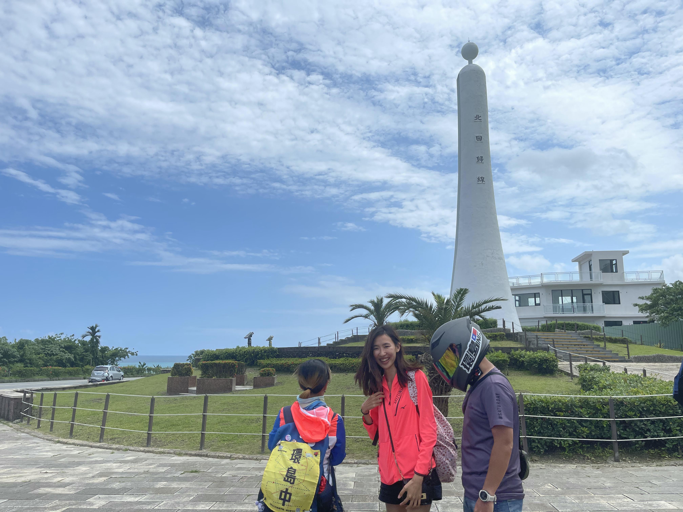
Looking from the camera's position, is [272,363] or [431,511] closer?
[431,511]

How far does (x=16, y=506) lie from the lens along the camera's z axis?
4.75 meters

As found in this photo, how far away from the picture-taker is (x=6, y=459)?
288 inches

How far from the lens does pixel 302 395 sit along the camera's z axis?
2.66 m

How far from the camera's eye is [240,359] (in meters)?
20.6

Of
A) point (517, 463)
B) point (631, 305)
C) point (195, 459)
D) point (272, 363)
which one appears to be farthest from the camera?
point (631, 305)

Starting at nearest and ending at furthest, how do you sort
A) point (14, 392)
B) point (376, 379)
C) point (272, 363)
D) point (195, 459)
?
point (376, 379), point (195, 459), point (14, 392), point (272, 363)

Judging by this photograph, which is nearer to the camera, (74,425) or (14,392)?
(74,425)

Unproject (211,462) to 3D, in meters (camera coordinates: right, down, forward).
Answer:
(-1.89, 3.00, 6.74)

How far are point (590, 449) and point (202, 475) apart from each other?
558 centimetres

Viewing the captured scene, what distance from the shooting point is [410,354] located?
56.2ft

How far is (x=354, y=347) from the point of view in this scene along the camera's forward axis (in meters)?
19.6

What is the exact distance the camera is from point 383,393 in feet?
8.54

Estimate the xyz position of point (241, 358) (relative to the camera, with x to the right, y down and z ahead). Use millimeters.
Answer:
(-4419, 4540, 20594)

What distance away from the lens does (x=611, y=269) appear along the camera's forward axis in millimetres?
36188

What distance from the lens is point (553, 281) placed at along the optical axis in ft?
116

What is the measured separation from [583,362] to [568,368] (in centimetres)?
60

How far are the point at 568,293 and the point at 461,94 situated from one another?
1738 centimetres

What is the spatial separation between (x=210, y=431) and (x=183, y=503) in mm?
3862

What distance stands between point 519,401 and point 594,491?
205 centimetres

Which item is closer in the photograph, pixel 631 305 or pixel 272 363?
pixel 272 363

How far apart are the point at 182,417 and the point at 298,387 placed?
4.86 meters

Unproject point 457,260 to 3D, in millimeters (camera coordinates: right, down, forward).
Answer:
(7419, 287, 29672)
